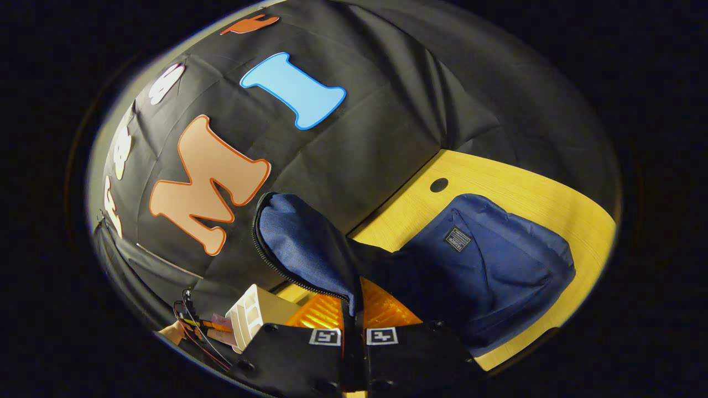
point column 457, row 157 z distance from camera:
0.471 metres.
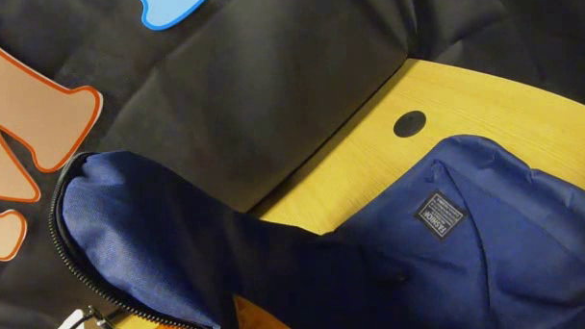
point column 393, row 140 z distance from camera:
0.457 metres.
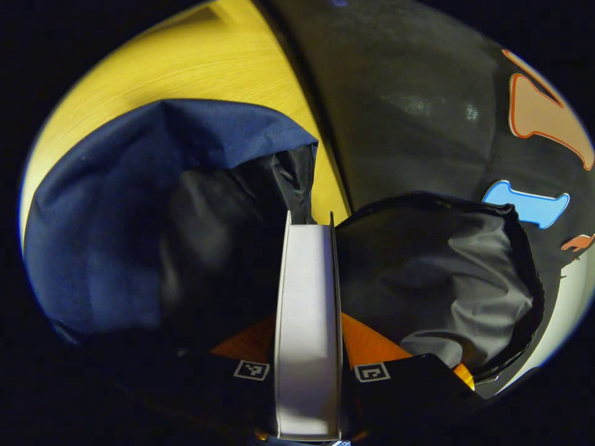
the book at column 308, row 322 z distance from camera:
0.103 metres.
